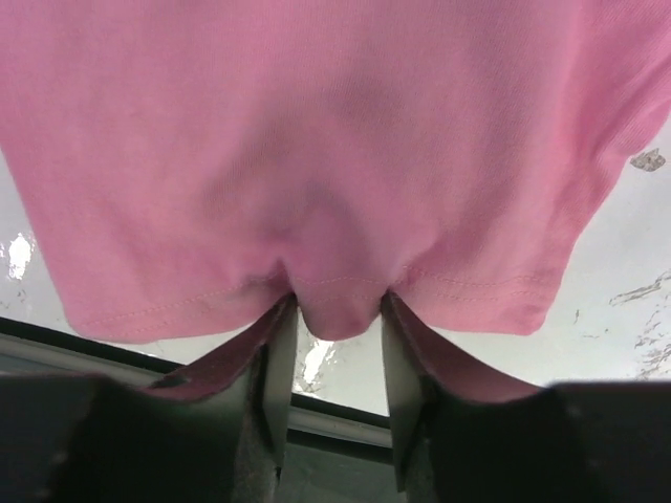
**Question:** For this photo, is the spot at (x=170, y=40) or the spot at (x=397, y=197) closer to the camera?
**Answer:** the spot at (x=170, y=40)

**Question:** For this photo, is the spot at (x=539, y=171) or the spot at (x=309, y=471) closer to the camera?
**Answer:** the spot at (x=539, y=171)

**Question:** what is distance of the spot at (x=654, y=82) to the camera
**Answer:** 11.1 cm

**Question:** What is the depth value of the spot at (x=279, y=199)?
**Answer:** 12.6 cm

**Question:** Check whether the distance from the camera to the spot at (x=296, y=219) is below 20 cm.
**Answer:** yes

